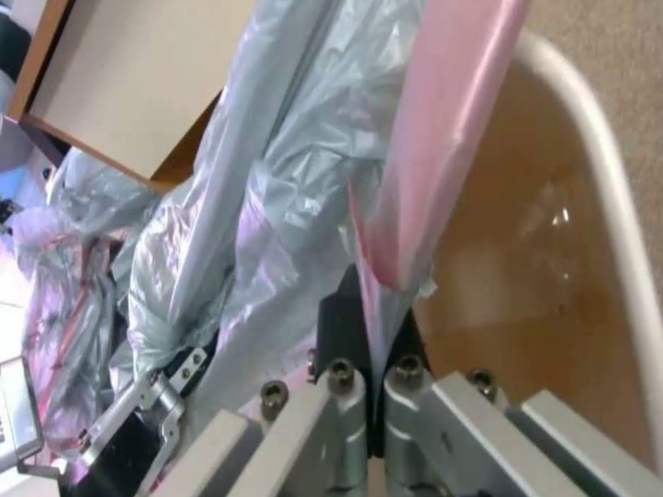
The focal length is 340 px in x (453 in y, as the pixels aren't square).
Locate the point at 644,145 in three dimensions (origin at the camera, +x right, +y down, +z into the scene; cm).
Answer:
(35.4, -8.8, 38.1)

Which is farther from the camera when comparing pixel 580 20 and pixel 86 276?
pixel 86 276

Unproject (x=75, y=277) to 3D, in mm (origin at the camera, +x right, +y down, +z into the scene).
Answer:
(-653, 54, 869)

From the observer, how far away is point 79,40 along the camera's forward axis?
0.361 metres

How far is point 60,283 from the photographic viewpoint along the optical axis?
34.83 inches

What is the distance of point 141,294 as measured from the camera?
21.5 cm

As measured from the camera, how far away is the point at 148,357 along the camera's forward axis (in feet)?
0.713

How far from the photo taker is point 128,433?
201 mm

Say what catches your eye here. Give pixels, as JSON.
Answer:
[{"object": "trash can", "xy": [609, 208]}]

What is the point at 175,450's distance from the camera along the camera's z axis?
0.202 metres

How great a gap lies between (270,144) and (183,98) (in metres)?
0.334

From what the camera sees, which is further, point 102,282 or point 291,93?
point 102,282

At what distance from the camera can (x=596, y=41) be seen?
44.1cm

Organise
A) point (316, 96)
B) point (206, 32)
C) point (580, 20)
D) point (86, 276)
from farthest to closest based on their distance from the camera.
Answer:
point (86, 276) → point (580, 20) → point (206, 32) → point (316, 96)

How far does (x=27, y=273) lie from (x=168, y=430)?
1.007 m

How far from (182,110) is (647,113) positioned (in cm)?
56.1

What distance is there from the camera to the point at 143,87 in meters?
0.413

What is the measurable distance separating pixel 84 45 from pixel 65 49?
0.021 m
